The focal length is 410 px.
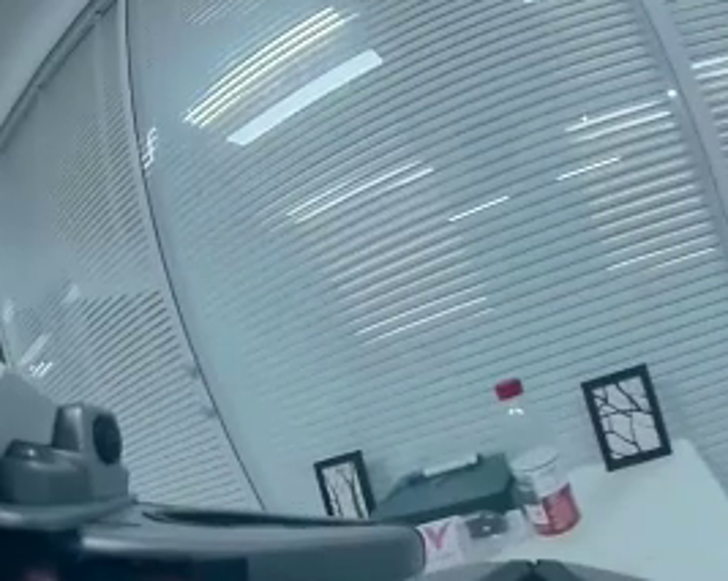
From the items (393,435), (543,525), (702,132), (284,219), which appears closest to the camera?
(543,525)

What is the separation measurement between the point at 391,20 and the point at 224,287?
1.982 ft

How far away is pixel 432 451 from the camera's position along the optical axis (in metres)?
0.720

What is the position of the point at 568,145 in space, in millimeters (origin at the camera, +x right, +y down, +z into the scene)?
(306, -245, 605)

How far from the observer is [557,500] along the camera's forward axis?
1.257 feet

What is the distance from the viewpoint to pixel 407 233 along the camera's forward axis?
73.4 centimetres

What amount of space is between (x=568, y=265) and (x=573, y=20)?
426mm

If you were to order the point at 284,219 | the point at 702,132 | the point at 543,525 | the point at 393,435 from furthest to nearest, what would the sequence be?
1. the point at 284,219
2. the point at 393,435
3. the point at 702,132
4. the point at 543,525

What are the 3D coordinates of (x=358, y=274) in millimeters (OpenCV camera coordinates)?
(-10, -29, 780)

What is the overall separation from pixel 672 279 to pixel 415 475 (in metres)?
0.549

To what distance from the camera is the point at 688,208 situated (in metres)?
0.514

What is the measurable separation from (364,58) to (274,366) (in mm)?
605

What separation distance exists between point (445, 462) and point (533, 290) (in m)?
0.327

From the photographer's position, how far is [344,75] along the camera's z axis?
789 millimetres

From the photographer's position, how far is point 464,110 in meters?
0.684

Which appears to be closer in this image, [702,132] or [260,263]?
[702,132]

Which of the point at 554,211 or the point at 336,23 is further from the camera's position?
the point at 336,23

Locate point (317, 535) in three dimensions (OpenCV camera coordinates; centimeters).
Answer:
(-1.7, 6.6, 10.8)

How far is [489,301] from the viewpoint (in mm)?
667

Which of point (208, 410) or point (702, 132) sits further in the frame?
point (208, 410)

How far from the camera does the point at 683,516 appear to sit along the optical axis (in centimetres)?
32.6

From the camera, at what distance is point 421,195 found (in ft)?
2.368

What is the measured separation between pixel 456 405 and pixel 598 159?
479 mm
